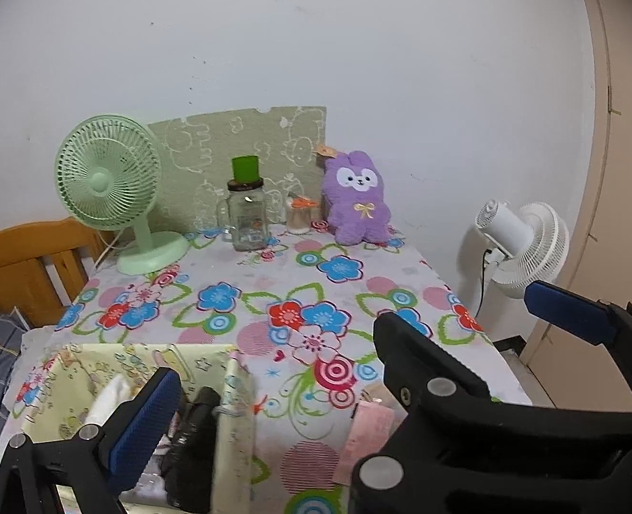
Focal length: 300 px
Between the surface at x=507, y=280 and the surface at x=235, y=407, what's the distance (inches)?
29.9 inches
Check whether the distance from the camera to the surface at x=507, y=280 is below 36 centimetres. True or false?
false
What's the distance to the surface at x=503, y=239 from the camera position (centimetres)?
66.3 centimetres
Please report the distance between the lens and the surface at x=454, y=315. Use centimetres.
41.7 centimetres
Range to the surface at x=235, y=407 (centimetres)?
18.5 centimetres
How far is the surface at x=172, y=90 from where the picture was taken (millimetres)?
530 millimetres
